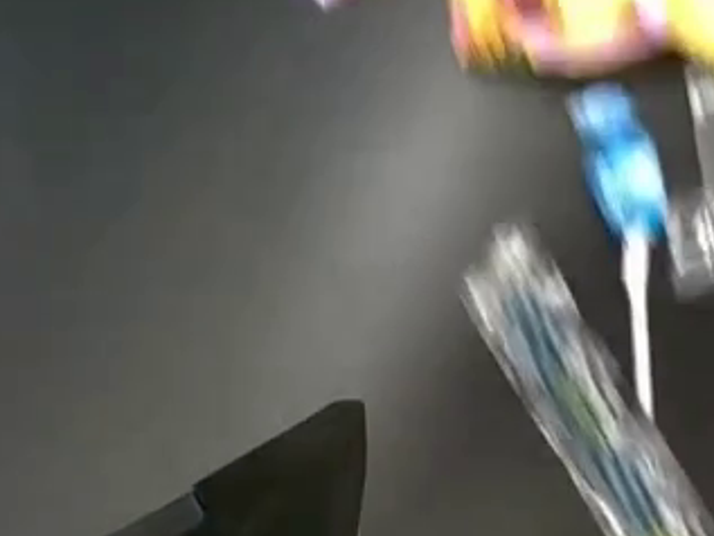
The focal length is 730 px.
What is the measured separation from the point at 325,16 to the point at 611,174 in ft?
0.320

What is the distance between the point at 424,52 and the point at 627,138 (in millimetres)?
65

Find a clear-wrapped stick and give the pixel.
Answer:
(586, 399)

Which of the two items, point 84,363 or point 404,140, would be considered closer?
point 404,140

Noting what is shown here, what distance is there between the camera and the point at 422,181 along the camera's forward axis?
0.220m

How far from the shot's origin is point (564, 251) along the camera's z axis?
0.684 ft

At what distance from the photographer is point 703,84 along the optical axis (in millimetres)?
195

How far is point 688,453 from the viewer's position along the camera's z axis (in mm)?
199

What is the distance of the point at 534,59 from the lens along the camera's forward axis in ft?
0.670

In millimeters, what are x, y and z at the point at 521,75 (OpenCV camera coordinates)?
(48, -56, 211)

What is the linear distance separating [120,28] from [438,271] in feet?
0.411

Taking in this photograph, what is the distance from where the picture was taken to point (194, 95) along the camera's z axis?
0.784ft

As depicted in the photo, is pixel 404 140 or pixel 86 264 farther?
pixel 86 264

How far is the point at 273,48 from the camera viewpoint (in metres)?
0.232

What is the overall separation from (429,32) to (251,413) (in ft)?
0.422

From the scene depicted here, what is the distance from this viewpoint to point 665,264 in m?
0.200

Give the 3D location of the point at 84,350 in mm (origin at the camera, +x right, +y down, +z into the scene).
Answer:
(-87, 27, 251)
